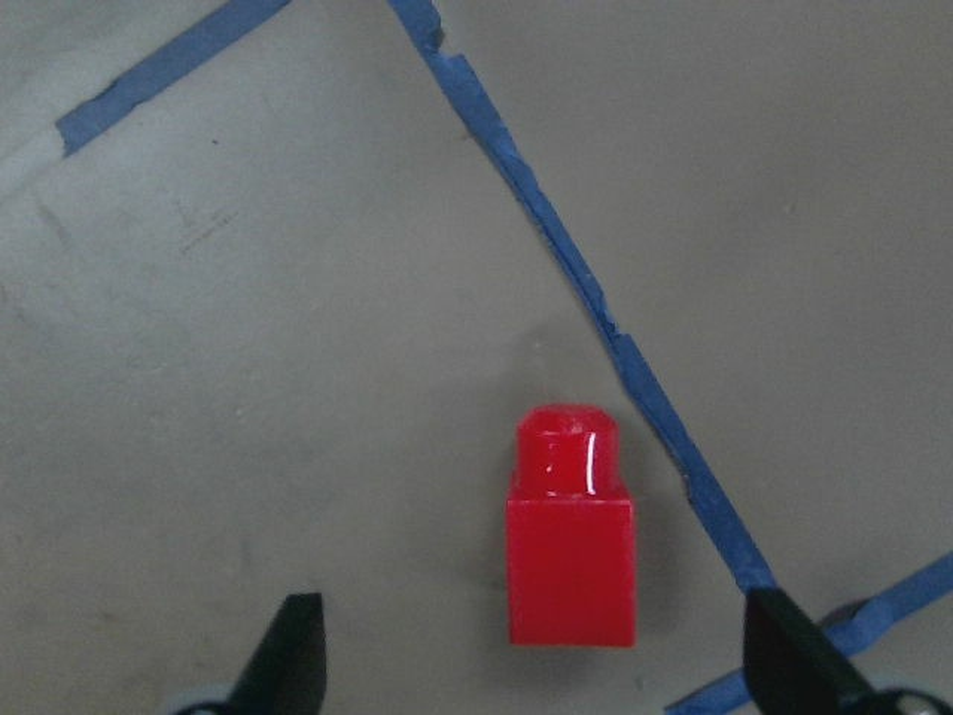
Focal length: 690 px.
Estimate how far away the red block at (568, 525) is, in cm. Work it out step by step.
Actual size: about 3.1 cm
Endpoints: (505, 525), (635, 525)
Size in pixels = 635 - 505 = 130 px
Depth = focal length * actual size / size in pixels = 690 * 3.1 / 130 = 16.5 cm
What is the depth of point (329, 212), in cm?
19.5
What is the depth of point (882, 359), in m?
0.189
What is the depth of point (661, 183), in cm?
18.9
